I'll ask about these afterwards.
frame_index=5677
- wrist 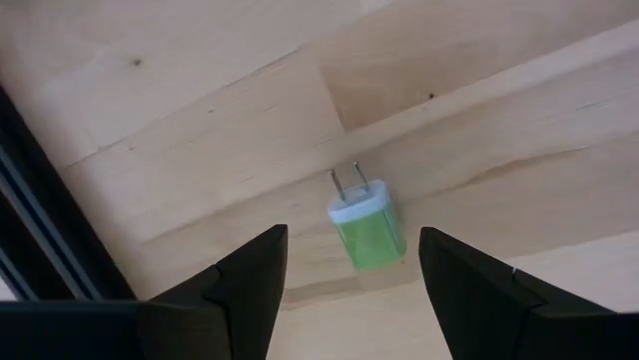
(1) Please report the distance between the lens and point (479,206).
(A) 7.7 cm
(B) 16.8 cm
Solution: B
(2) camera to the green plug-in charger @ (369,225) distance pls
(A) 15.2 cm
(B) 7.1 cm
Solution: A
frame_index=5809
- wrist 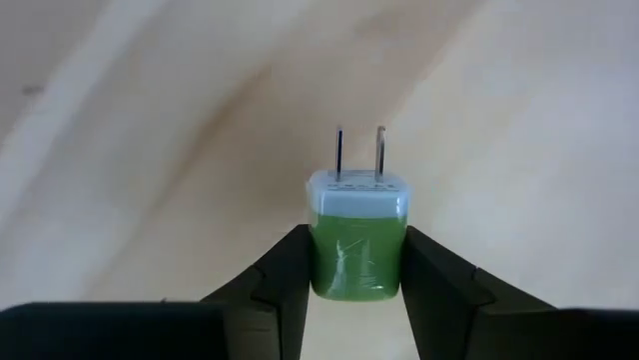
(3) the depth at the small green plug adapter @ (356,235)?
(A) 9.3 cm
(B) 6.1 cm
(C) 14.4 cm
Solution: A
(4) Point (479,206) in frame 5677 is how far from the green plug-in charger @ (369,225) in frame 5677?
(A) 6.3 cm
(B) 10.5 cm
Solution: A
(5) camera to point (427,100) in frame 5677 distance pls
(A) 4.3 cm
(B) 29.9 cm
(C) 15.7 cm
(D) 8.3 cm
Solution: C
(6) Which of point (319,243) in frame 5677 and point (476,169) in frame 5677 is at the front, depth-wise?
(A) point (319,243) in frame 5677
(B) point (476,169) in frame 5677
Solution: B
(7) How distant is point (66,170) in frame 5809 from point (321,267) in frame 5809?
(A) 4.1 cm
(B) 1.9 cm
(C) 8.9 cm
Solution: C
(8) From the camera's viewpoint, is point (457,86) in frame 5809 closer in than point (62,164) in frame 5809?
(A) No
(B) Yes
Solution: A
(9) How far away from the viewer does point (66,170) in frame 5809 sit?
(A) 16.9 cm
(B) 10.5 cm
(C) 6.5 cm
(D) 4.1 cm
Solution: B
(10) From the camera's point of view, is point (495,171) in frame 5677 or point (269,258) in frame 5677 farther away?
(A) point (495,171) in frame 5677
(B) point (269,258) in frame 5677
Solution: A
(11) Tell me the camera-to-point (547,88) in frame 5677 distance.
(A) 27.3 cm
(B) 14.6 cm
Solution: B
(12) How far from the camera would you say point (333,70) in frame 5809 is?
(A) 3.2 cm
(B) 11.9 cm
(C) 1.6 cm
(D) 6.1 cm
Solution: B
